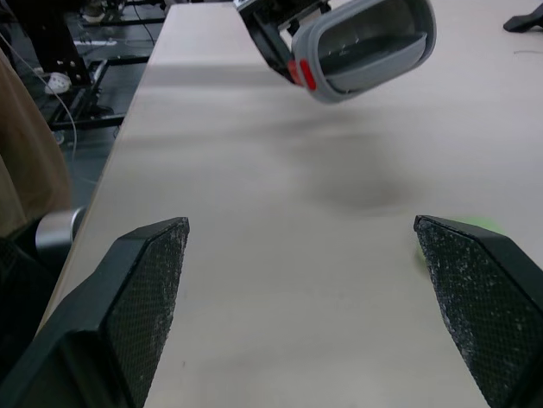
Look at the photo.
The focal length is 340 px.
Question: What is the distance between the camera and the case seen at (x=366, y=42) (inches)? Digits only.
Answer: 7.3

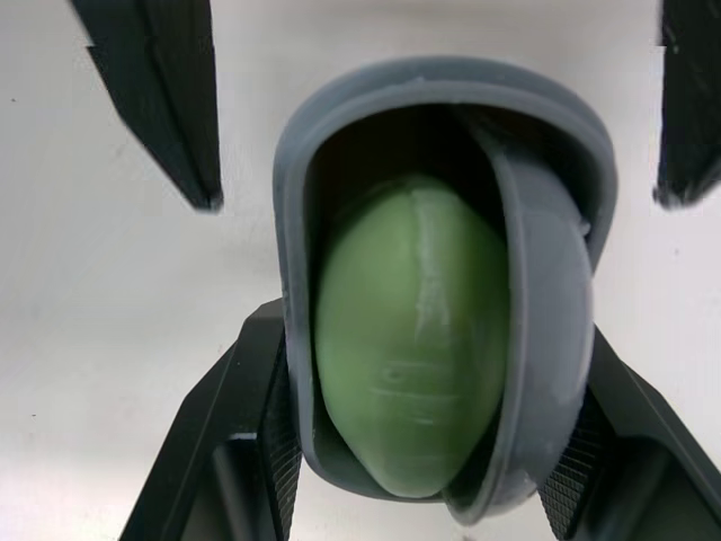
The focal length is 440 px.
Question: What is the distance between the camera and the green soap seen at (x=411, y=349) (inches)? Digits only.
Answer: 2.1

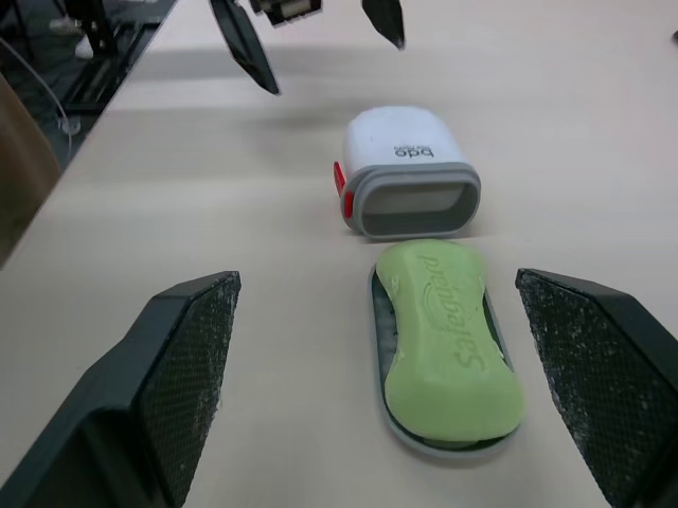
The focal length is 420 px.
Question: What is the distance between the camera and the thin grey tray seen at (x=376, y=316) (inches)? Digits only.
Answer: 7.1

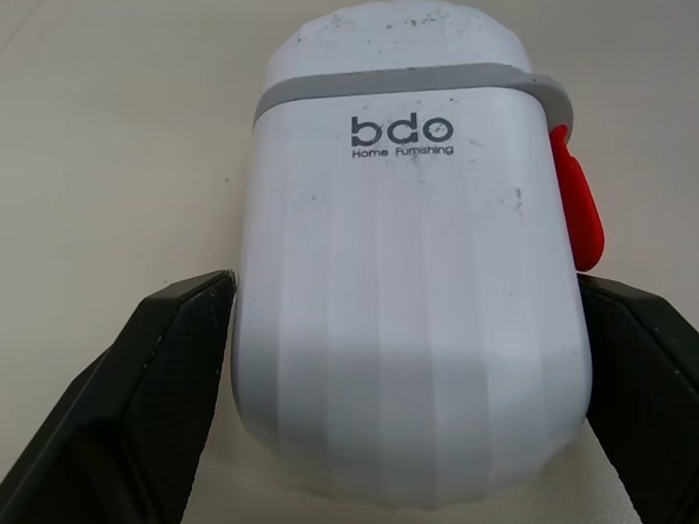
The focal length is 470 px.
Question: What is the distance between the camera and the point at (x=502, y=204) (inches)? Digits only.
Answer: 3.1

